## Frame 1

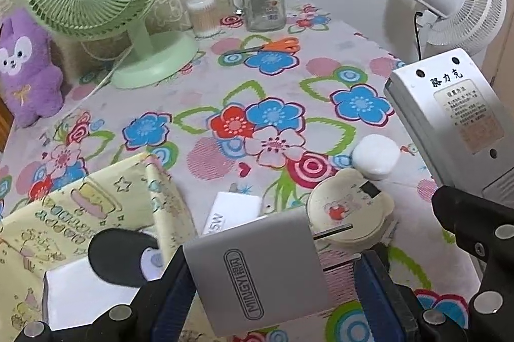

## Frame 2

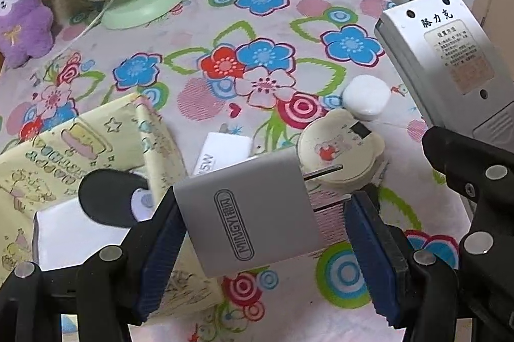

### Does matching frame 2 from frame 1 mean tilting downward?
Yes

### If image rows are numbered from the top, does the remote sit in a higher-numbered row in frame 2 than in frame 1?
No

